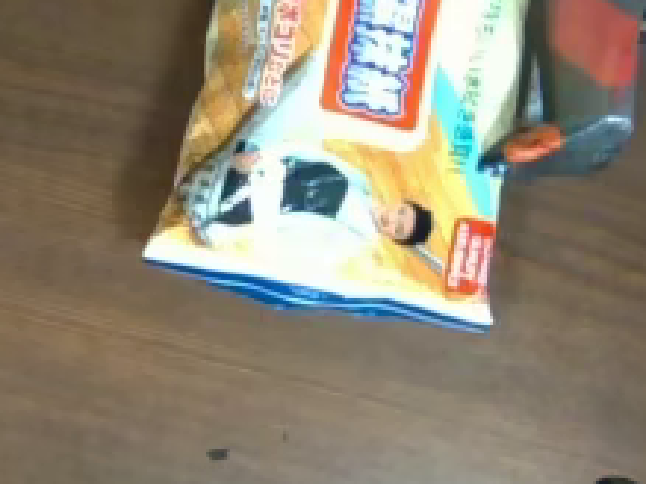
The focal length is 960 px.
1. Depth of the surface at (364,157) from the viewer?
About 0.359 metres from the camera.
2. Depth reading at the surface at (343,326)?
Roughly 0.397 metres from the viewpoint.
3. Tell me the distance from the viewpoint to the surface at (426,417).
It's about 0.407 metres away.
4. The surface at (25,234) is how far from the surface at (122,261)?
I'd say 0.040 metres.
5. Distance from camera to the surface at (449,270): does it exceed 0.62 metres?
no
6. What's the range from the camera to the surface at (122,261)?
I'd say 0.374 metres.
7. From where this photo was taken, how far away is the surface at (25,234)?
The surface at (25,234) sits about 0.364 metres away.
